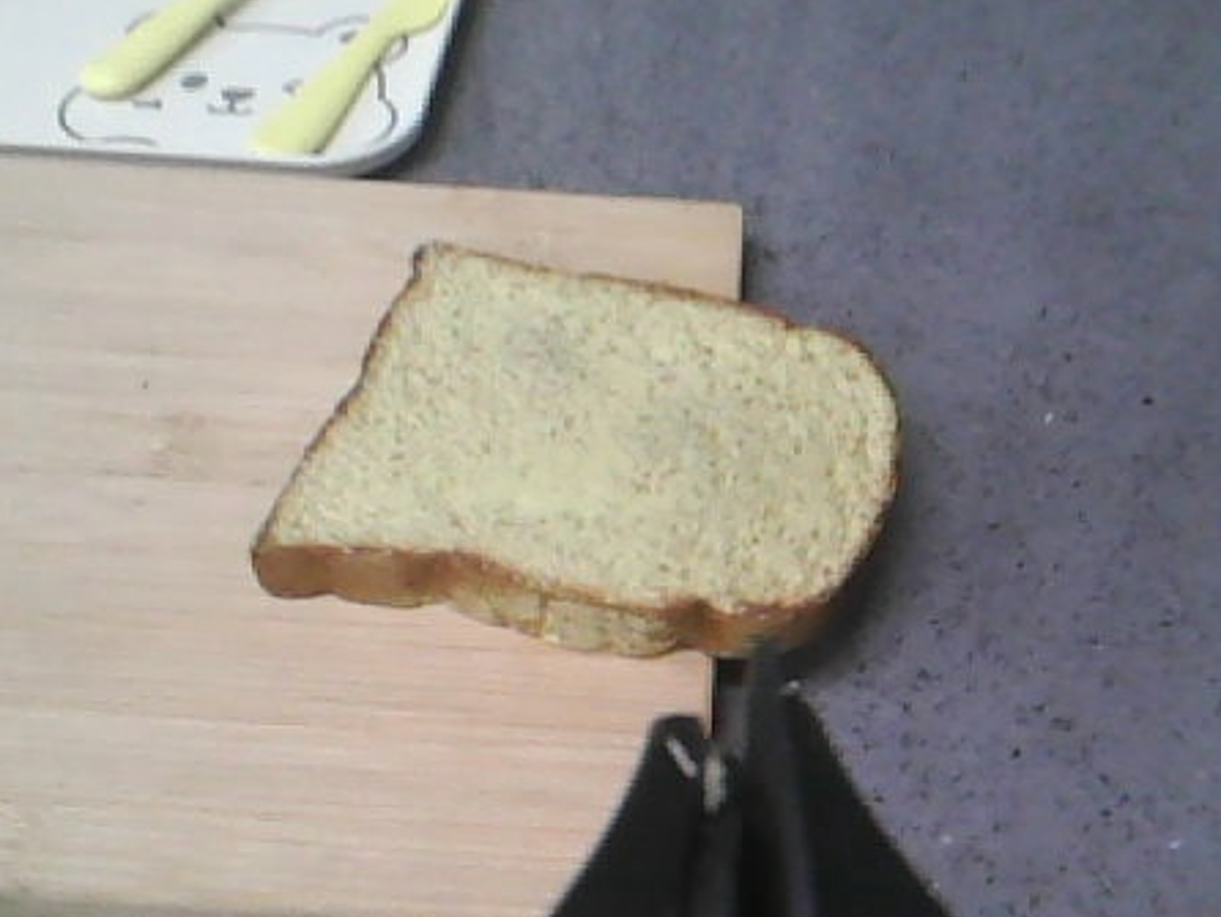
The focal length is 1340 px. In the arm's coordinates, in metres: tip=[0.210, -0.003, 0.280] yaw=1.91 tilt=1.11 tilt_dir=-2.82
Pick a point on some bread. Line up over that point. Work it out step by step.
Bread: pixel (589, 461)
Where the gripper would land: below the picture
Error right in the picture ≈ -0.033 m
Error up in the picture ≈ 0.169 m
Picture right, in the arm's axes = (cos(yaw), sin(yaw)) = (cos(1.91), sin(1.91)) = (-0.333, 0.943)
Picture up, in the arm's axes = (-sin(yaw), cos(yaw)) = (-0.943, -0.333)
Move = error right × picture right + error up × picture up = -0.033 × (-0.333, 0.943) + 0.169 × (-0.943, -0.333) = (-0.148, -0.087) m
Goal = tip + move = (0.210, -0.003) + (-0.148, -0.087) = (0.062, -0.090) m
Length of the move = √((-0.148)² + (-0.087)²) = 0.172 m
Already lined up (within 0.02 m)? 0.172 ≥ 0.02, so no
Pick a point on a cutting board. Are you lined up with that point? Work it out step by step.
Cutting board: pixel (102, 734)
Where the gripper would land: below the picture
Error right in the picture ≈ -0.135 m
Error up in the picture ≈ 0.101 m
Picture right, in the arm's axes = (cos(yaw), sin(yaw)) = (cos(1.91), sin(1.91)) = (-0.333, 0.943)
Picture up, in the arm's axes = (-sin(yaw), cos(yaw)) = (-0.943, -0.333)
Move = error right × picture right + error up × picture up = -0.135 × (-0.333, 0.943) + 0.101 × (-0.943, -0.333) = (-0.050, -0.161) m
Goal = tip + move = (0.210, -0.003) + (-0.050, -0.161) = (0.160, -0.164) m
Length of the move = √((-0.050)² + (-0.161)²) = 0.169 m
Lined up (within 0.02 m)? 0.169 ≥ 0.02, so no
